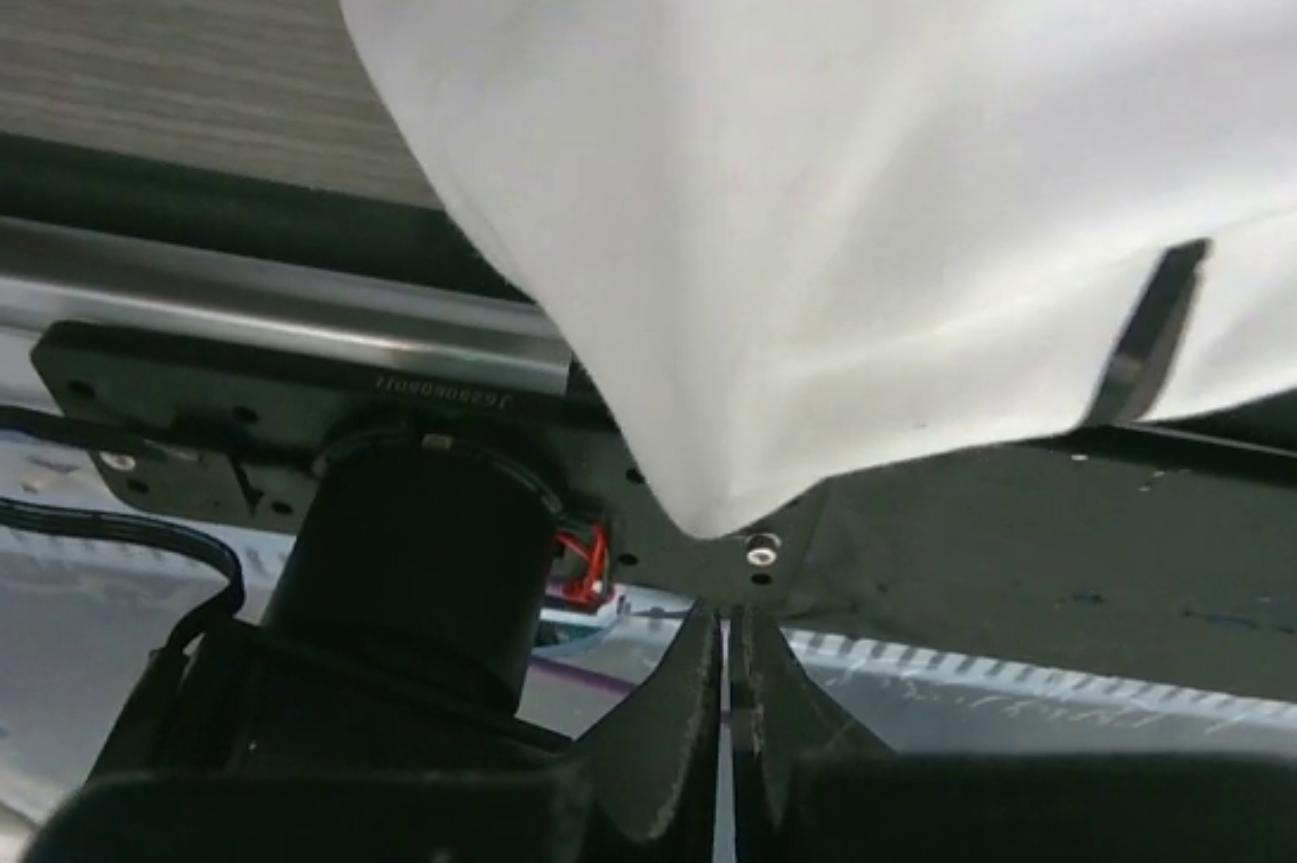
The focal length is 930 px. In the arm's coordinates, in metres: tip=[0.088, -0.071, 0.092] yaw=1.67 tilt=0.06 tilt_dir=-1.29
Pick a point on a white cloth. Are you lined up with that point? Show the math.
White cloth: pixel (840, 193)
Going straight down, the gripper lands at: (756, 284)
Offset right in the image ≈ 0.013 m
Offset up in the image ≈ 0.057 m
Image right, in the arm's axes = (cos(yaw), sin(yaw)) = (cos(1.67), sin(1.67)) = (-0.099, 0.995)
Image up, in the arm's axes = (-sin(yaw), cos(yaw)) = (-0.995, -0.099)
Move = offset right × image right + offset up × image up = 0.013 × (-0.099, 0.995) + 0.057 × (-0.995, -0.099) = (-0.058, 0.007) m
New position = tip + move = (0.088, -0.071) + (-0.058, 0.007) = (0.030, -0.064) m
Length of the move = √((-0.058)² + 0.007²) = 0.058 m
Lined up (within 0.02 m)? 0.058 ≥ 0.02, so no
